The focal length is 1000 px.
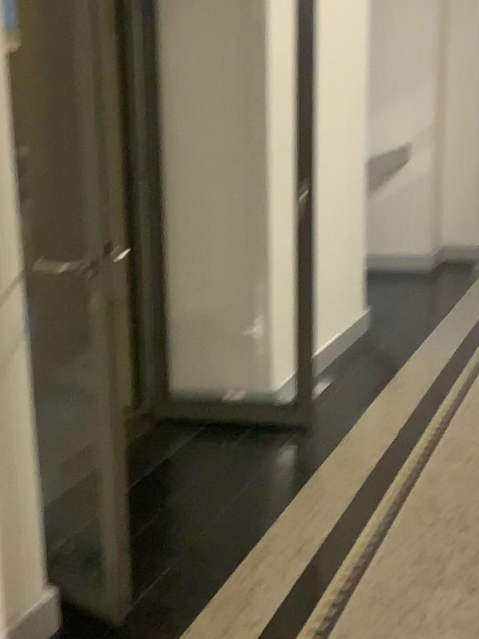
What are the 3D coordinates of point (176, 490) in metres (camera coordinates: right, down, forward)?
(-0.24, 0.64, 3.76)

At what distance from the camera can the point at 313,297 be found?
14.9 feet

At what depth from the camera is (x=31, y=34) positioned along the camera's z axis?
2807mm

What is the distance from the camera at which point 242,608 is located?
2969 millimetres

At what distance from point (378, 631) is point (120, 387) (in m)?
1.01

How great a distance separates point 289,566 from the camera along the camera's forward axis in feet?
10.5

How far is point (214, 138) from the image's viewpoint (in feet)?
14.0

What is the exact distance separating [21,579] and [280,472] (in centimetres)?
154

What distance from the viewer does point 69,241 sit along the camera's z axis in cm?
261

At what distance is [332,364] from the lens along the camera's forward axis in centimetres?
493

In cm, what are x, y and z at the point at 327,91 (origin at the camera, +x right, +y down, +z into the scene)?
(39, -102, 447)

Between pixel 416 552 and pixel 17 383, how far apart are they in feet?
5.16

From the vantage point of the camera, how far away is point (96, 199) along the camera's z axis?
2.56 m

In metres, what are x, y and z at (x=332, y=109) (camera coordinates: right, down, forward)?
(0.42, -0.95, 4.54)

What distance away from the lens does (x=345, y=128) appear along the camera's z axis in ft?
15.5
